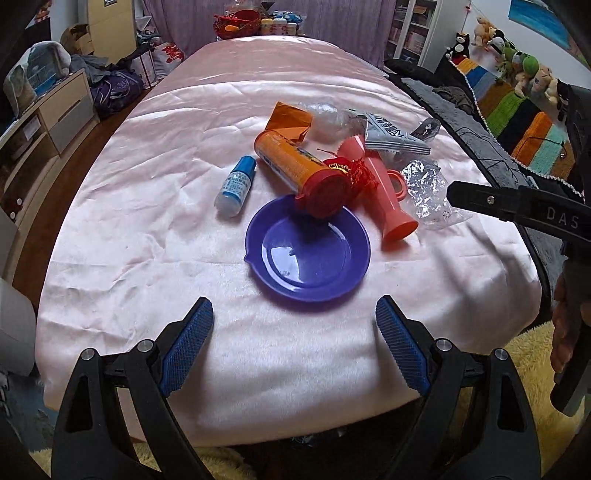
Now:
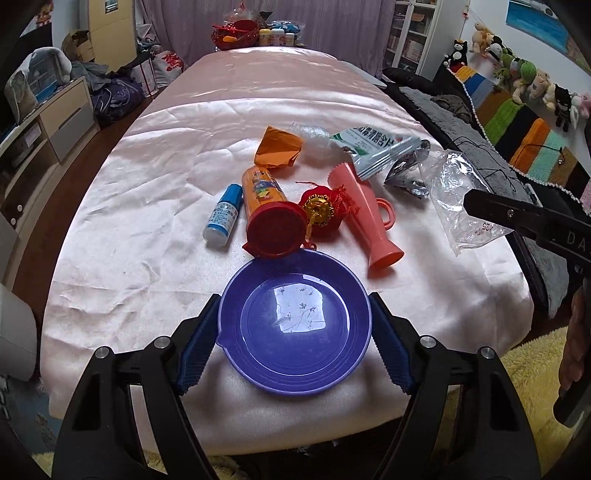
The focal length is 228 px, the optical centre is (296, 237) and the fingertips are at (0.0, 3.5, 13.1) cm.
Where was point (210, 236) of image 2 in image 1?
[223, 205]
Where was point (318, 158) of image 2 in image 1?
[328, 133]
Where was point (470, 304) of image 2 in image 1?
[483, 280]
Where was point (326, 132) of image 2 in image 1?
[334, 108]
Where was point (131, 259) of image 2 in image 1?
[134, 233]
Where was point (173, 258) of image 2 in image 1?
[180, 229]
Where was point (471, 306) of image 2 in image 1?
[484, 282]
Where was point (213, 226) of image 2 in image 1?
[227, 193]
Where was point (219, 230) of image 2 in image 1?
[233, 199]
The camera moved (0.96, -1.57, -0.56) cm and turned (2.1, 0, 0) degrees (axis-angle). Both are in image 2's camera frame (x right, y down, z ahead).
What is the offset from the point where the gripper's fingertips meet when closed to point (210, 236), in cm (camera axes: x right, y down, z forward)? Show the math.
Match in image 1: (223, 205)
Lens distortion: small
Corrected for the turn = (223, 205) rotated by (-2.1, 0, 0) degrees = (223, 213)
Disparity in y = 213 - 236 = -23 px
Pixels from centre = 213 - 237 = -24 px
Depth = (focal length * move down - pixels from centre * move ahead) / disparity = (228 * (-1.57) - (-24) * (-0.56)) / (-23) = (-357.96 - 13.44) / (-23) = -371.4 / (-23) = 16.1 cm
Right of the camera ~ -6.3 cm
Down from the camera ~ -0.1 cm
From the fingertips = (right, down, depth) - fingertips = (-6.3, -0.1, 16.1) - (0.0, 3.5, 13.1) = (-6.3, -3.6, 3.0) cm
Between the fingers? no
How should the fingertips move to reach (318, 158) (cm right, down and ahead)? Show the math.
Match in image 1: (328, 133)
Lens distortion: too large to triangulate
Depth ~ 22.6 cm
Right of the camera ~ 2.3 cm
Down from the camera ~ -8.2 cm
From the fingertips = (right, down, depth) - fingertips = (2.3, -8.2, 22.6) - (0.0, 3.5, 13.1) = (2.3, -11.7, 9.5) cm
Between the fingers? no
